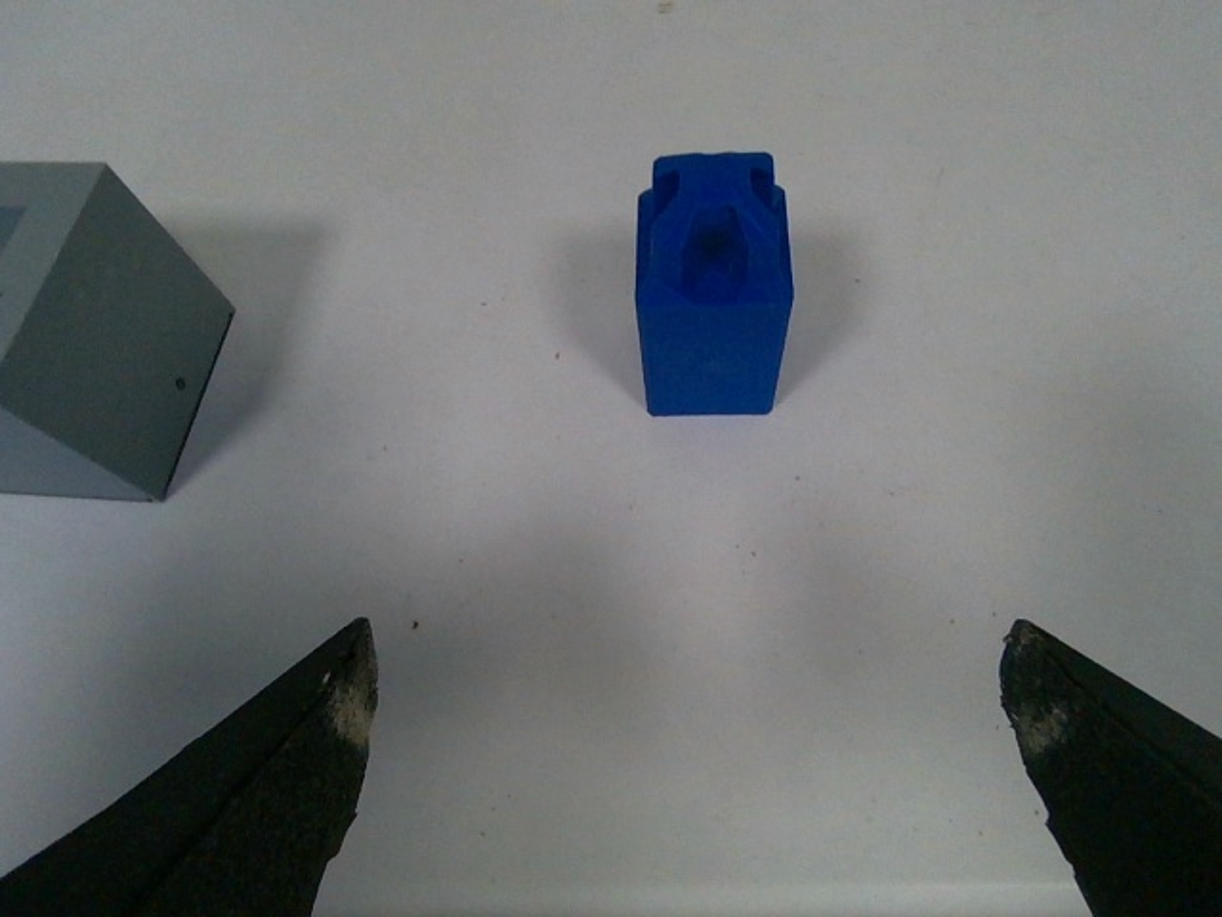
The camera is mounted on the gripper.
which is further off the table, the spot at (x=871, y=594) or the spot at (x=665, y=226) the spot at (x=665, y=226)
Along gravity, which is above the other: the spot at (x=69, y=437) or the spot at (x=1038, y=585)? the spot at (x=69, y=437)
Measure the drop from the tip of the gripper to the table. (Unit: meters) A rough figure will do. about 0.14 m
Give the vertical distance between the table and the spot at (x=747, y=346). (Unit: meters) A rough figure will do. about 0.05 m
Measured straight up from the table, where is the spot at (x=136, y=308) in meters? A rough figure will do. about 0.05 m
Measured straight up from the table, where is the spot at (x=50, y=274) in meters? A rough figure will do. about 0.08 m
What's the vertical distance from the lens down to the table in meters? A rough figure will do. about 0.24 m
